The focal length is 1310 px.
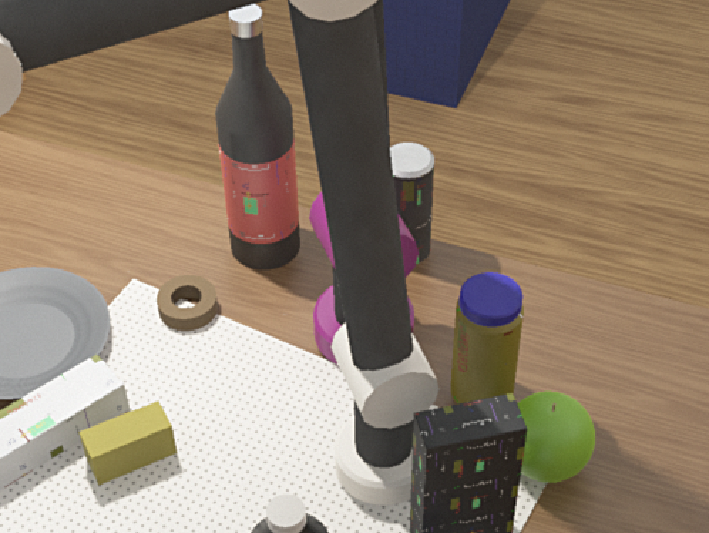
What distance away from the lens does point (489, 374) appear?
47.72 inches

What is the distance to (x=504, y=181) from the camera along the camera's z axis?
2.407 m

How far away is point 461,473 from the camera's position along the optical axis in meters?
1.058

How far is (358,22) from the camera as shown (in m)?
0.822

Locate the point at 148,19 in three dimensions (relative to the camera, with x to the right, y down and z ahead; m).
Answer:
(-0.122, -0.146, 0.784)

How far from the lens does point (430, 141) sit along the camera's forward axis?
2.486 meters

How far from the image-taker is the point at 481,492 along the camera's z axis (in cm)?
108.4

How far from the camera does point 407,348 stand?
1075mm

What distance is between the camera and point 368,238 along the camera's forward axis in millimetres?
958

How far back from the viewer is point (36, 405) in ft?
4.012
